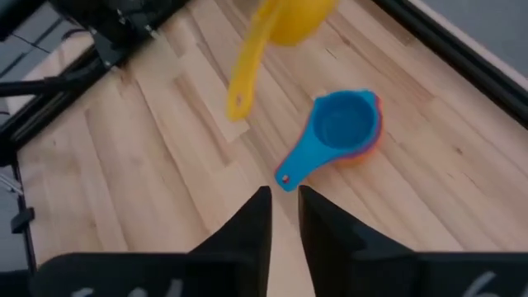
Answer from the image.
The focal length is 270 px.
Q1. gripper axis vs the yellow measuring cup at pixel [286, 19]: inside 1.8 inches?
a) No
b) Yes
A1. a) No

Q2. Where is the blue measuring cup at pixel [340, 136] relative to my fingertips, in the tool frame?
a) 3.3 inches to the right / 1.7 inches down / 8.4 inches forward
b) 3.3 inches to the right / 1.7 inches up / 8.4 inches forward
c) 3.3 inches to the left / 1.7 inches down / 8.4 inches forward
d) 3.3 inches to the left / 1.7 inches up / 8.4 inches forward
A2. a) 3.3 inches to the right / 1.7 inches down / 8.4 inches forward

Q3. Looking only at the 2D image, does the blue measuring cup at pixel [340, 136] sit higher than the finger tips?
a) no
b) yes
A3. b) yes

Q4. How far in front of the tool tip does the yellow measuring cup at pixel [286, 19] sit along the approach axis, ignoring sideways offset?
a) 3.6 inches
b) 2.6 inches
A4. a) 3.6 inches

